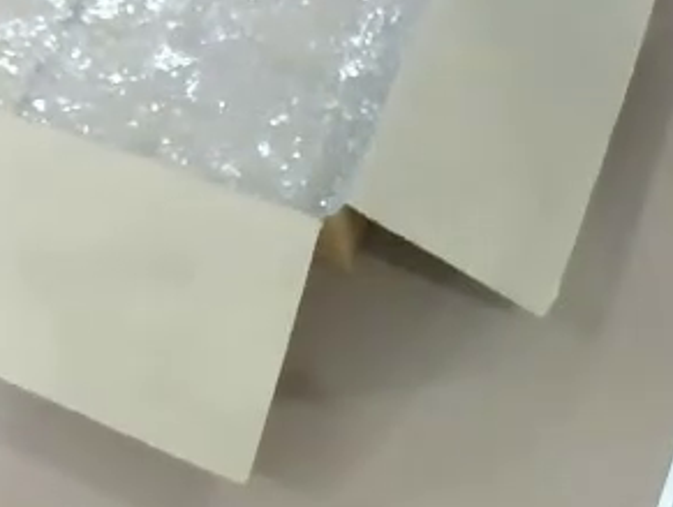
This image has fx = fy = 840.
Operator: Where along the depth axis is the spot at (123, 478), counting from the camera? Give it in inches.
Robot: 16.5
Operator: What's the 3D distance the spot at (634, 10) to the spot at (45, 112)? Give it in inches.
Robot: 13.0
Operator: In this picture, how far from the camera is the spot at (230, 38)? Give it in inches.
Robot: 18.2
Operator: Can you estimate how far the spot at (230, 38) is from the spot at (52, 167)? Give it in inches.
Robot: 6.2
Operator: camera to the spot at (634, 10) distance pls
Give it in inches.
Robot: 16.0
